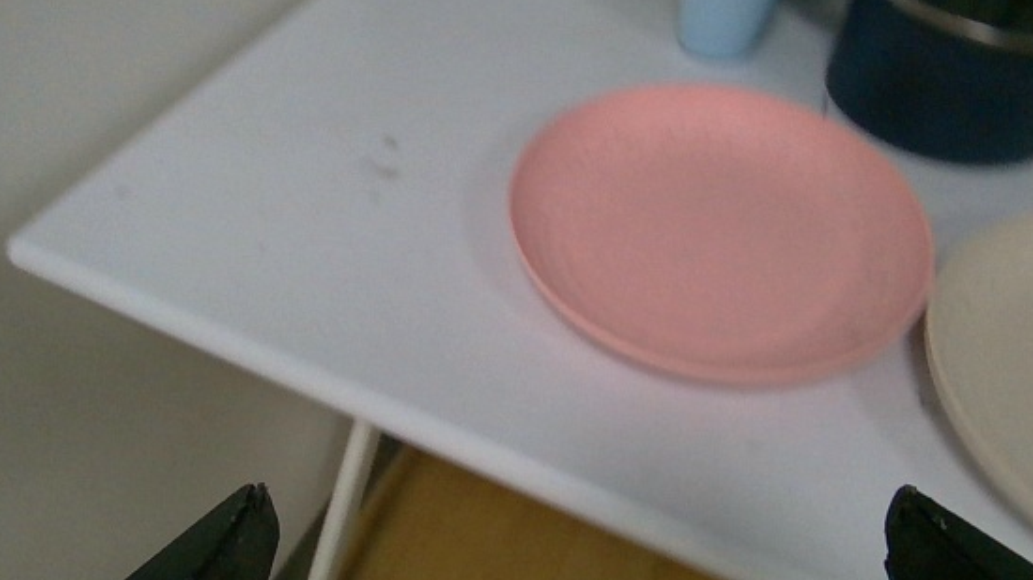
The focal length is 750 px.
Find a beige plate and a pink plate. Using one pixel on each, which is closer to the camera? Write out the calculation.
Beige plate: at (1013, 308), depth ≈ 38.9 cm
Pink plate: at (709, 228), depth ≈ 43.8 cm
Depths: 38.9 < 43.8
Answer: beige plate
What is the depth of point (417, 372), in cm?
37.9
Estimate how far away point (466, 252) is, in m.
0.431
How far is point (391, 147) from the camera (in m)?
0.490
